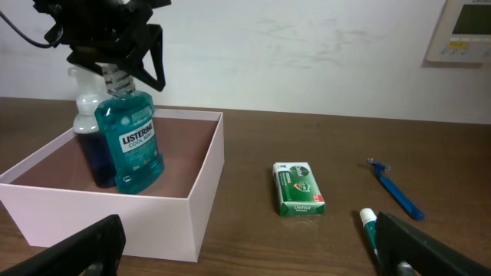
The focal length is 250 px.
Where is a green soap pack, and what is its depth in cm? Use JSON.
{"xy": [302, 202], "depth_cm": 31.1}
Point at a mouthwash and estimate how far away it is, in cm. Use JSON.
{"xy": [125, 112], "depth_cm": 29.6}
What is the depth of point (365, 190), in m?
0.371
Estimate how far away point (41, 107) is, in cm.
62.1
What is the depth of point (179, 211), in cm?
22.1
